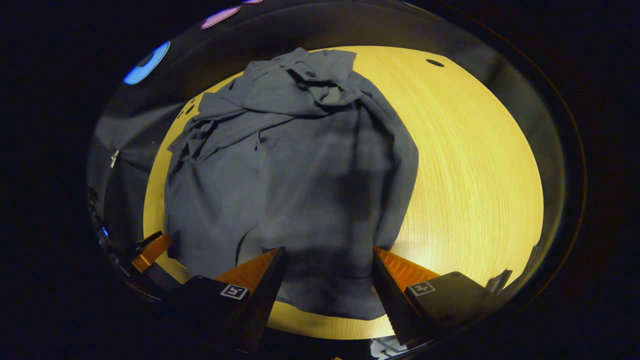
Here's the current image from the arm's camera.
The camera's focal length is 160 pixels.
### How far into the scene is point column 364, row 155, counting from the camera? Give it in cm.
The camera's distance to point column 364, row 155 comes out to 16.3 centimetres.

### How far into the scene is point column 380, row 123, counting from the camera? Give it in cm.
The camera's distance to point column 380, row 123 comes out to 17.2 centimetres.

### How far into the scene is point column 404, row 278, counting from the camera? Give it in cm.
The camera's distance to point column 404, row 278 comes out to 7.8 centimetres.

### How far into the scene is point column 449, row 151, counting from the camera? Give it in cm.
The camera's distance to point column 449, row 151 comes out to 14.8 centimetres.

